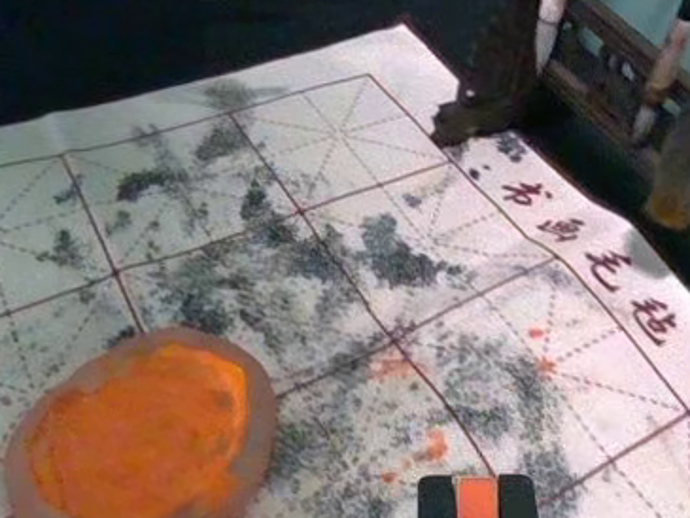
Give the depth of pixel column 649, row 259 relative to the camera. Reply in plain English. From the viewpoint of this photo, pixel column 649, row 259 is 373mm away.
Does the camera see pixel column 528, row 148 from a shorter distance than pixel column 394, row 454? no
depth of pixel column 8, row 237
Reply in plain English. Seen from the camera, pixel column 8, row 237 lies at a depth of 392mm.
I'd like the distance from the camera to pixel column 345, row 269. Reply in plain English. From where the picture was taken, pixel column 345, row 269 is about 380mm away.
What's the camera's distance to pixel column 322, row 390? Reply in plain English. From where the picture was taken, pixel column 322, row 390 is about 333mm away.
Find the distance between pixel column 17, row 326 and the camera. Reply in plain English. The distance from the camera to pixel column 17, row 326 is 357mm.
